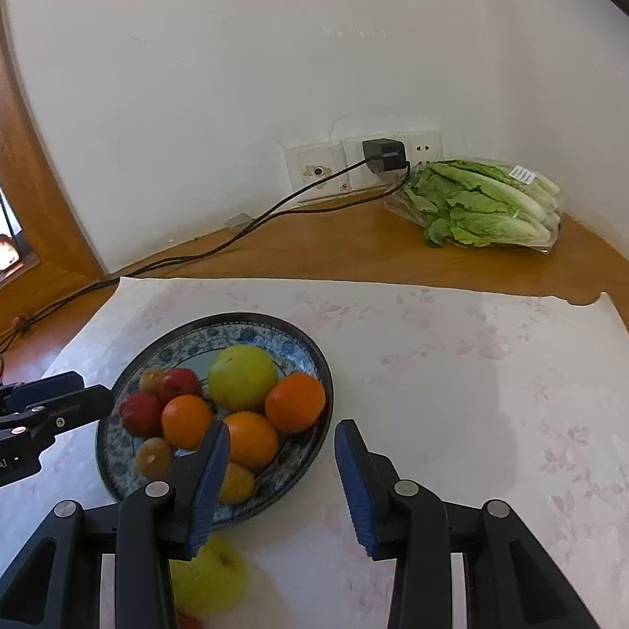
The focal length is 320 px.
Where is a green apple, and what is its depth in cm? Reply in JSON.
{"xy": [241, 376], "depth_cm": 18.5}
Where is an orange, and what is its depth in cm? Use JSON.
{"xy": [296, 402], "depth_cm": 17.0}
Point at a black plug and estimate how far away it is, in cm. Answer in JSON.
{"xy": [388, 155], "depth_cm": 34.8}
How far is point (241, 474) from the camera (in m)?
0.157
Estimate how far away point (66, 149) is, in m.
0.312
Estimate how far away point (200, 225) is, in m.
0.455
